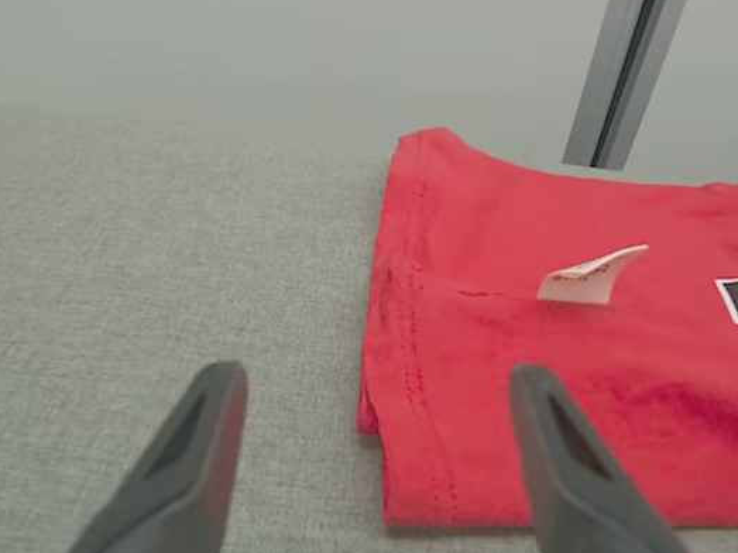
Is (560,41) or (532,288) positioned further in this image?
(560,41)

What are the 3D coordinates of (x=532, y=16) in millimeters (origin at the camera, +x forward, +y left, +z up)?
(633, -148, 234)

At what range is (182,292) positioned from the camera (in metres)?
0.25

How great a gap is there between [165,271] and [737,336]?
20.4cm

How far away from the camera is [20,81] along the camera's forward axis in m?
0.72

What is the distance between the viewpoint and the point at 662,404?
19.4 centimetres

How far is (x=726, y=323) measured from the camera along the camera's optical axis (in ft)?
0.85

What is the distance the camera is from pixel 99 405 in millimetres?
205

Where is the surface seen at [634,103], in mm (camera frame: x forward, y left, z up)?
(678, -260, 169)

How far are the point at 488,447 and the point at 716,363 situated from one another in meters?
0.08

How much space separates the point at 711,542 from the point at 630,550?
0.13m

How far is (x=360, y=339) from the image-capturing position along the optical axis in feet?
0.78

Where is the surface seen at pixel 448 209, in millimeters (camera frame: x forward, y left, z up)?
(304, -35, 30)

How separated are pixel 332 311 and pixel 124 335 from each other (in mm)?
71

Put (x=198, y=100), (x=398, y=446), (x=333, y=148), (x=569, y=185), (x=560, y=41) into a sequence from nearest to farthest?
(x=398, y=446) < (x=569, y=185) < (x=333, y=148) < (x=560, y=41) < (x=198, y=100)

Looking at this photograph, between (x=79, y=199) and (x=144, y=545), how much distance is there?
27.1 cm

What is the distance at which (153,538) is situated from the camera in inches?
2.86

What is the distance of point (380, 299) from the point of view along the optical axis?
0.24 metres

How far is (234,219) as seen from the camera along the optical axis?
30.6cm

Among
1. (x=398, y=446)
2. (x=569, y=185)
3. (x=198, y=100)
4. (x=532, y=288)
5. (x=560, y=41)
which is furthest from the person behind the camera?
(x=198, y=100)

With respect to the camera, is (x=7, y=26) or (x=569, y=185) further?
(x=7, y=26)

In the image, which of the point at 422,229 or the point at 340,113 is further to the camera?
the point at 340,113

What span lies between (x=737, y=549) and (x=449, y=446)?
3.28 inches
